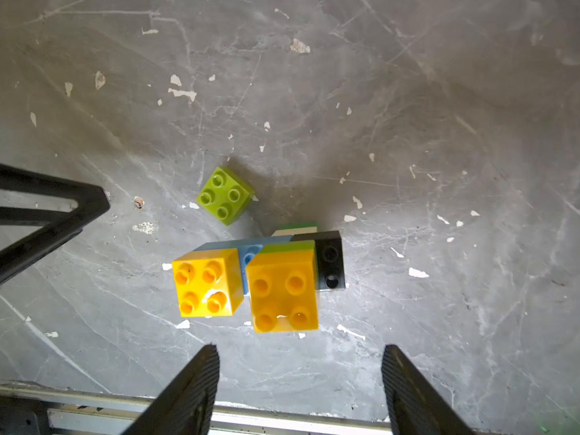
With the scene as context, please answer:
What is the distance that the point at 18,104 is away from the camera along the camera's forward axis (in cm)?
22.1

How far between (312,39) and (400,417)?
218 mm

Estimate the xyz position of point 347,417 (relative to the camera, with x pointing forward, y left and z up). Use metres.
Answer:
(0.228, -0.055, -0.177)

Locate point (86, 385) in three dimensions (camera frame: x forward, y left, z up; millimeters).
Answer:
(257, 211, -163)

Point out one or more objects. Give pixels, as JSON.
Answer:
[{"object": "blue crossbar", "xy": [218, 247]}]

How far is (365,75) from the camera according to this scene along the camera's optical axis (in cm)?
18.6

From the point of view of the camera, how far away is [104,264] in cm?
23.5

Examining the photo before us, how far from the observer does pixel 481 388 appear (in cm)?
21.0

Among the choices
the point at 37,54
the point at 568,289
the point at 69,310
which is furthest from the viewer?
the point at 69,310

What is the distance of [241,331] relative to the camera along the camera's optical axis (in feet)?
0.750

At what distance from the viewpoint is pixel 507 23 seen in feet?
0.559

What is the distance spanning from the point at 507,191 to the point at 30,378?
19.09 inches

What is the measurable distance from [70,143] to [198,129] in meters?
0.119

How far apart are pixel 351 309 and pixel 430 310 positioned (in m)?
0.066

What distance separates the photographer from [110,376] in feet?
0.827

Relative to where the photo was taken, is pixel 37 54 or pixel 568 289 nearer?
pixel 568 289

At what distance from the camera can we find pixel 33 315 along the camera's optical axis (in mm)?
252

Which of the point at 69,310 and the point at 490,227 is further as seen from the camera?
the point at 69,310
